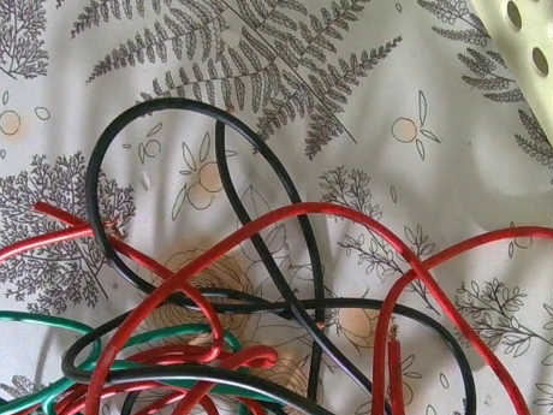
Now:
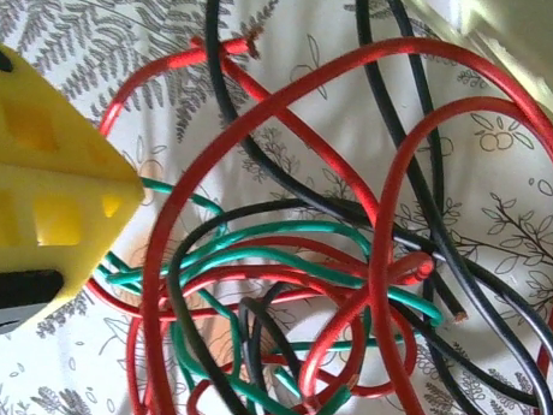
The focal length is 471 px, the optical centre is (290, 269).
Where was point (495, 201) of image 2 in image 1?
out of view
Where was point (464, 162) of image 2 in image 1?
[538, 259]
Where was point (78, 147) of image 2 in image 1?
moved
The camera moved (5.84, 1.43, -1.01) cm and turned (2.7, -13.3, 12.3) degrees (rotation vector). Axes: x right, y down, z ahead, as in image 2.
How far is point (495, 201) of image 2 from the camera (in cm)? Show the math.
In image 1: out of view, so can't triangulate
Estimated depth ≈ 13.5 cm
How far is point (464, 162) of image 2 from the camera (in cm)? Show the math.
In image 1: (538, 259)
Lens distortion: small
With the camera's turn undone = (538, 259) rotated by (-2.7, 13.3, -12.3) degrees = (691, 207)
Shift in x = 691 − 464 = 227 px
Pixels from centre = 691 − 290 = 401 px
Depth = (focal length × move right − pixels from centre × move ahead) ÷ shift = (471 × 5.84 − 401 × (-1.01)) ÷ 227 = (2750.64 − (-405.01)) ÷ 227 = 3155.65 ÷ 227 = 13.9 cm
